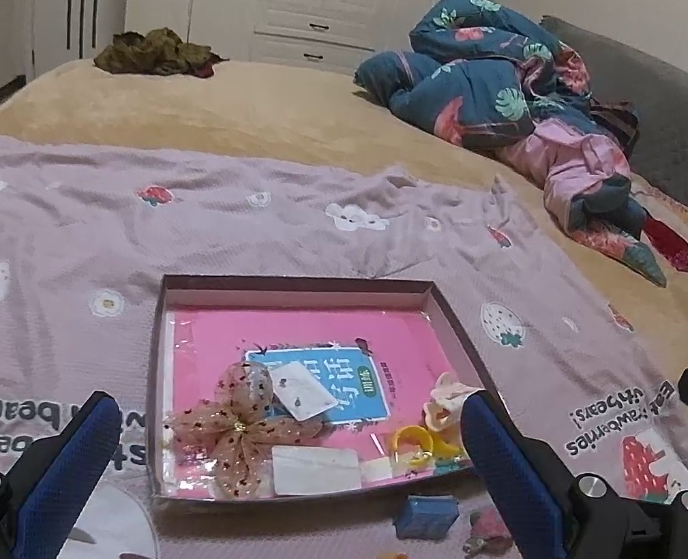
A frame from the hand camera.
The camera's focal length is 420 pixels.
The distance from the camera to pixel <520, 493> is 0.078 m.
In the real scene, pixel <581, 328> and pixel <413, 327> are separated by 0.270 m, point to point.
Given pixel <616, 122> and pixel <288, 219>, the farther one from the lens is pixel <616, 122>.
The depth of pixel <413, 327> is 0.472 m.
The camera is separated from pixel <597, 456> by 0.367 m.
